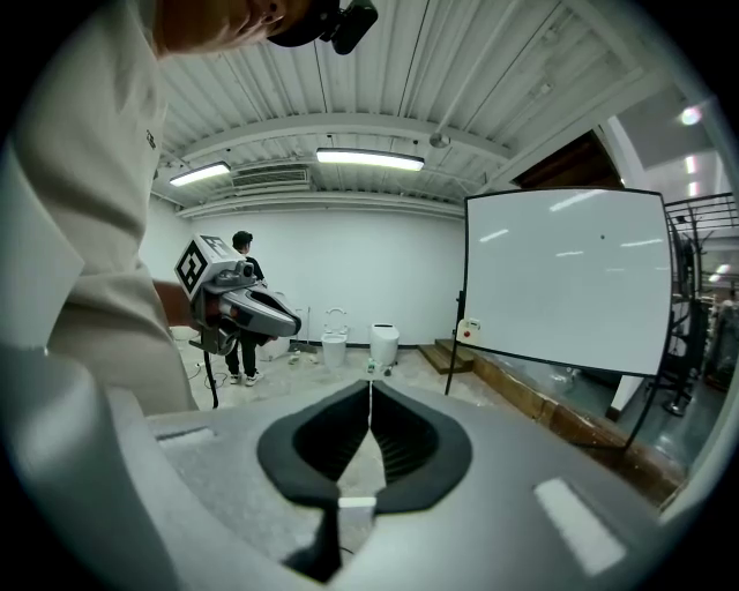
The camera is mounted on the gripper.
measured depth of the point at column 280, row 206: 2.77 m
the point at column 371, row 279 ↔ the point at column 428, row 361 distance: 1.67 m
larger camera distance the point at column 311, row 339 or the point at column 427, row 169: The point at column 311, row 339
nearer to lens (the point at column 428, row 361 / the point at column 371, row 279): The point at column 428, row 361
the point at column 372, row 348 camera distance: 2.56 m
the point at column 368, row 350 camera distance: 3.00 m
